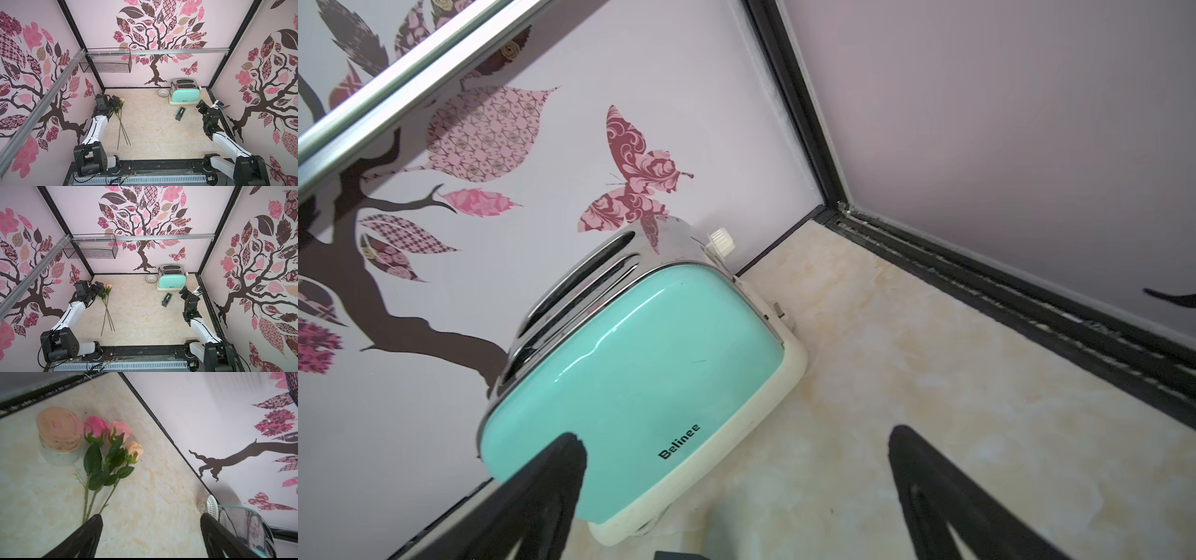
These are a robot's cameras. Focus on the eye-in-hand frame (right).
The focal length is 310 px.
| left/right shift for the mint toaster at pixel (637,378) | 3 inches left |
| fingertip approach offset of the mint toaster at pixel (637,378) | 5 inches |
